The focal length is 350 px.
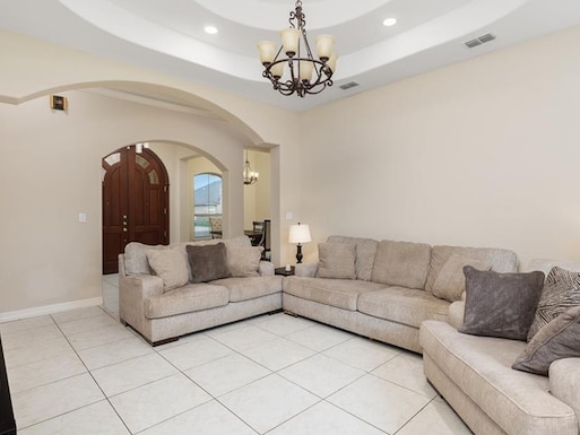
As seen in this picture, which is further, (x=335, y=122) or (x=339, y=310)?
(x=335, y=122)

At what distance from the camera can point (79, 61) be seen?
11.7 ft

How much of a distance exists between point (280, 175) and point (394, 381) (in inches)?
137

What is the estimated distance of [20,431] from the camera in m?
2.16

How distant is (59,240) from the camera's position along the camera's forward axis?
4.77 m

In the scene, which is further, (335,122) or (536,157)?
(335,122)

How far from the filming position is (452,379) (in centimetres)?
198

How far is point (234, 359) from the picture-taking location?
120 inches

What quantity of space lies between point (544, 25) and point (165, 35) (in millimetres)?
3552

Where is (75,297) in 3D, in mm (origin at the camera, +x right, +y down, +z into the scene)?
(-2874, 1079, 4901)

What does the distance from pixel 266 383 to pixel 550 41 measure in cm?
383

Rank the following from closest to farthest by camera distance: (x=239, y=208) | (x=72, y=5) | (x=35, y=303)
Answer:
(x=72, y=5), (x=35, y=303), (x=239, y=208)

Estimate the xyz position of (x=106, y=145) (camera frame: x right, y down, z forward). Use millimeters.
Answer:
(-2613, -1042, 5159)

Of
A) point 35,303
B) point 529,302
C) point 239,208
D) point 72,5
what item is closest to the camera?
point 529,302

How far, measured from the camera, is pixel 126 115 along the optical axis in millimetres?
5318

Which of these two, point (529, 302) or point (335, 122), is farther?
point (335, 122)

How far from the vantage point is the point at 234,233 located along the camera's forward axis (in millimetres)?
6769

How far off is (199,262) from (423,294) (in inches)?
98.1

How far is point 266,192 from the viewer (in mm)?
10078

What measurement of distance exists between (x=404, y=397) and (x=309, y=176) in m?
3.64

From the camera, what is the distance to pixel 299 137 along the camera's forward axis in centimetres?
558

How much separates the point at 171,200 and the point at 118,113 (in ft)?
10.1

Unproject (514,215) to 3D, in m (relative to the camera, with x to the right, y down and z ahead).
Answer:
(2.20, -0.02, 3.22)
